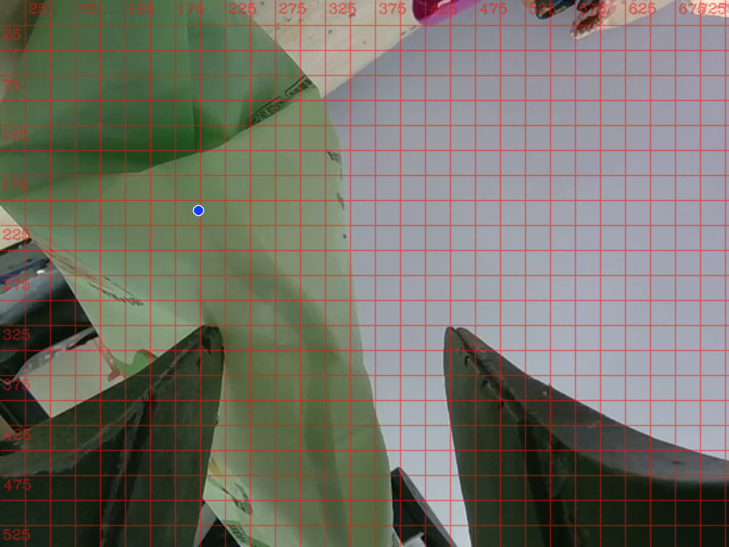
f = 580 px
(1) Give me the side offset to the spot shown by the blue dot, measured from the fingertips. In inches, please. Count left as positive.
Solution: +1.3
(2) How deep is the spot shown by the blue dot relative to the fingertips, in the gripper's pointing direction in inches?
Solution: 0.7
